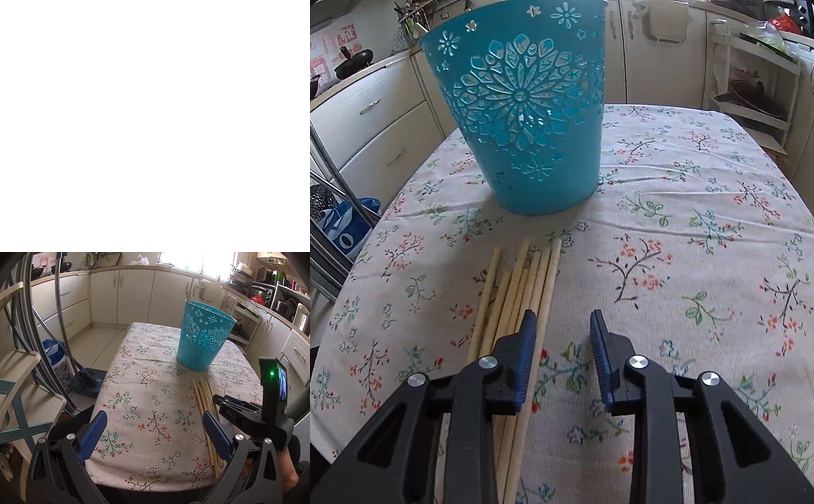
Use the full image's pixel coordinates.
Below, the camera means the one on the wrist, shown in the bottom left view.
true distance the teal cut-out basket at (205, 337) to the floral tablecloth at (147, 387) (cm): 16.3
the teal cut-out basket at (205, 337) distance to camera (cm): 22.7
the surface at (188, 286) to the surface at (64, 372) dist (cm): 125.3
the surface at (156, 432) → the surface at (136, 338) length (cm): 29.6
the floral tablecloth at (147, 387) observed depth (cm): 23.9
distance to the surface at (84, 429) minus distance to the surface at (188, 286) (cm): -79.8
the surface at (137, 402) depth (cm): 21.1
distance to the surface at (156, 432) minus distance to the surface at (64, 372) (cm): -38.3
